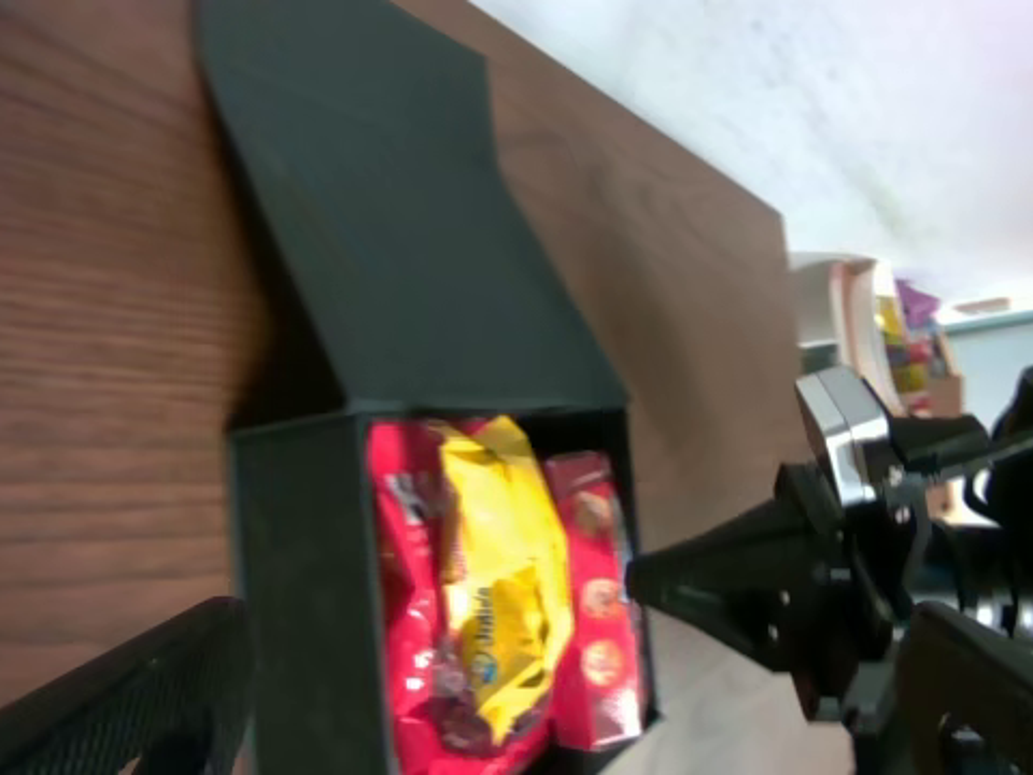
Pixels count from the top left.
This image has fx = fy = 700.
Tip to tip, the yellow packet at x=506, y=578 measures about 12.0 centimetres.
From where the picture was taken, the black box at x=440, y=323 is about 30.9 centimetres away.
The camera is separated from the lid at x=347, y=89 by 36.1 centimetres.
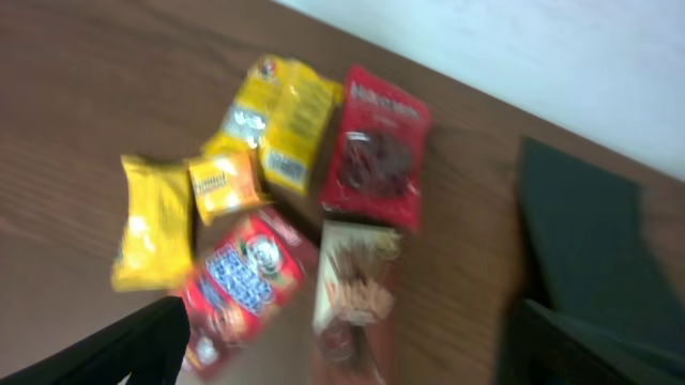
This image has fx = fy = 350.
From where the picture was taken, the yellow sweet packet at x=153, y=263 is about 30.1 centimetres away.
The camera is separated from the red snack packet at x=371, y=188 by 36.6 centimetres.
